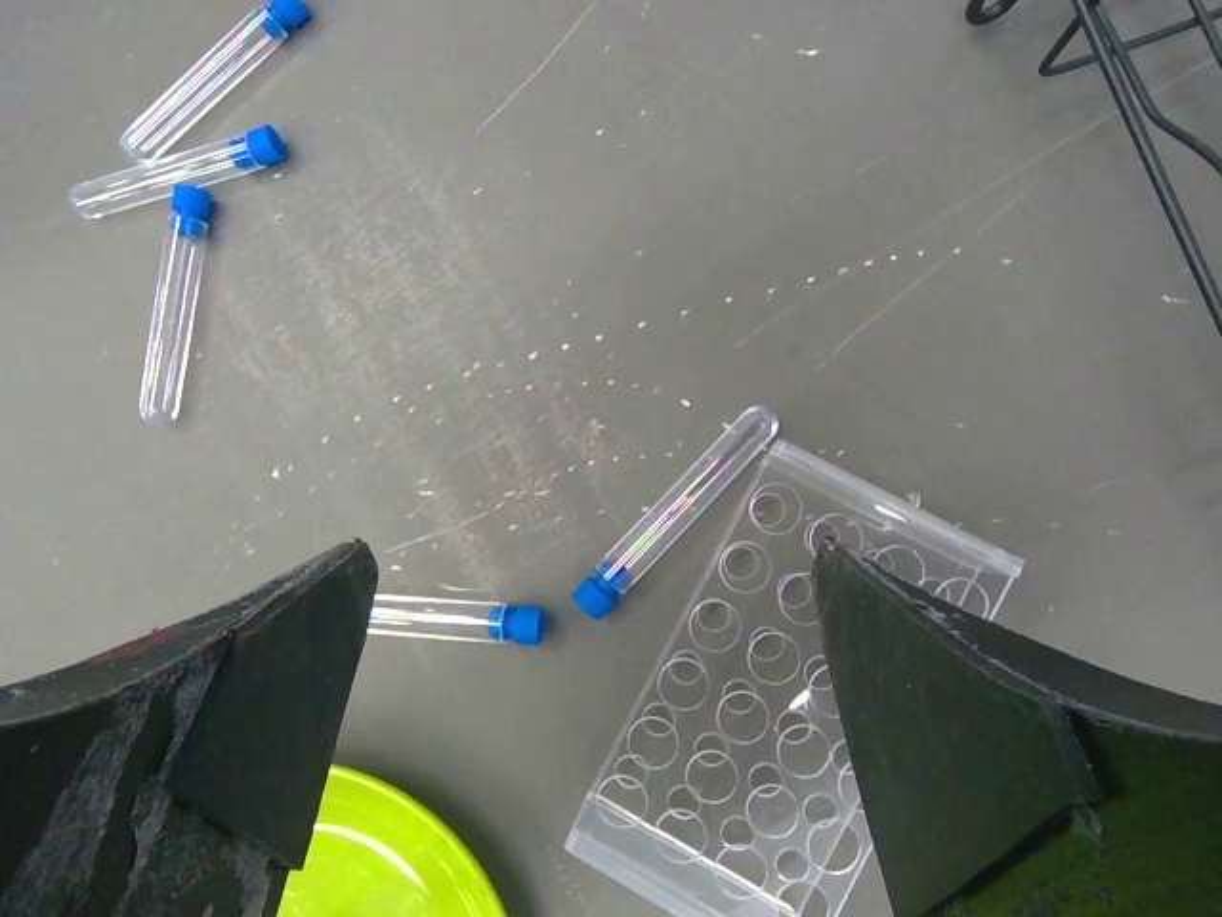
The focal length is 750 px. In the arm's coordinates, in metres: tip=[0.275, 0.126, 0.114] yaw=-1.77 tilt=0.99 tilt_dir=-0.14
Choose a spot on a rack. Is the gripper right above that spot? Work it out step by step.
Rack: at (802, 707)
Spot straight below the gripper: (625, 560)
Gap right in the picture ≈ 0.056 m
Gap up in the picture ≈ -0.047 m
Picture right, in the arm's axes = (cos(yaw), sin(yaw)) = (cos(-1.77), sin(-1.77)) = (-0.198, -0.980)
Picture up, in the arm's axes = (-sin(yaw), cos(yaw)) = (0.980, -0.198)
Move = gap right × picture right + gap up × picture up = 0.056 × (-0.198, -0.980) + (-0.047) × (0.980, -0.198) = (-0.057, -0.046) m
New position = tip + move = (0.275, 0.126) + (-0.057, -0.046) = (0.218, 0.080) m
Distance to move = √((-0.057)² + (-0.046)²) = 0.073 m
Lined up (within 0.02 m)? 0.073 ≥ 0.02, so no
